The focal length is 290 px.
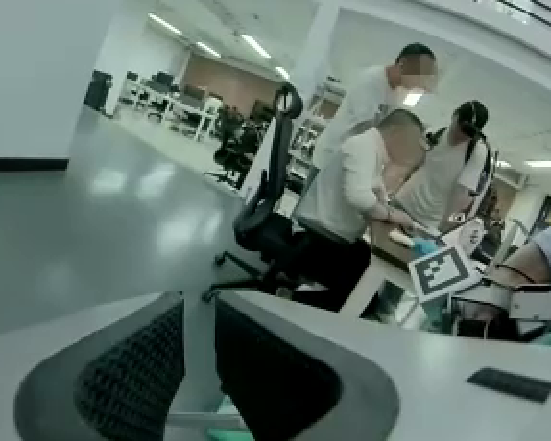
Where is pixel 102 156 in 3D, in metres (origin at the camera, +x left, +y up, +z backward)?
(1.688, 0.593, -2.467)

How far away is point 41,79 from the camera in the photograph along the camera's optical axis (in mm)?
1225

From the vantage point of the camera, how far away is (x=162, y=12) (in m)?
3.91

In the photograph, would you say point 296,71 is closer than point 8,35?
No

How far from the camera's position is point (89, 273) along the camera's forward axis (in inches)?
46.37

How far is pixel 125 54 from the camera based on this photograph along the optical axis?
12.625 ft

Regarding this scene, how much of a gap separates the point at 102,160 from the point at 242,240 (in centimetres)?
184.1

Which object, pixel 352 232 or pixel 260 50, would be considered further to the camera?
pixel 260 50

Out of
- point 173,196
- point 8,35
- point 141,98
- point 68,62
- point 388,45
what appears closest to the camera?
point 8,35

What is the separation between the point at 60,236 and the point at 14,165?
29.11 inches

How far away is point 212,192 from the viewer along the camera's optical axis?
311.7 centimetres

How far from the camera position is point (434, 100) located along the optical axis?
4.12m

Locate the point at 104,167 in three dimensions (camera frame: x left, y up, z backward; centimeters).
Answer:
(150.6, 43.1, -225.0)

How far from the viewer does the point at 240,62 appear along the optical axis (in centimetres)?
478.6

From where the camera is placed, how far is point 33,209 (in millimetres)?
1259

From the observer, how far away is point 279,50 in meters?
4.46

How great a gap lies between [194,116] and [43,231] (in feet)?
12.69

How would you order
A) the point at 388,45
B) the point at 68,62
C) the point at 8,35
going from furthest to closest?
the point at 388,45 → the point at 68,62 → the point at 8,35

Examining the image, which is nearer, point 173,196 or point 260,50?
point 173,196

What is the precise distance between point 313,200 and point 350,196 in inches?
8.13

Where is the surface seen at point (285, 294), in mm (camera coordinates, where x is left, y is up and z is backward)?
(-58, -402, -1640)

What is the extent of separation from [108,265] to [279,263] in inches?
33.45

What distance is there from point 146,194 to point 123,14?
345.1 centimetres
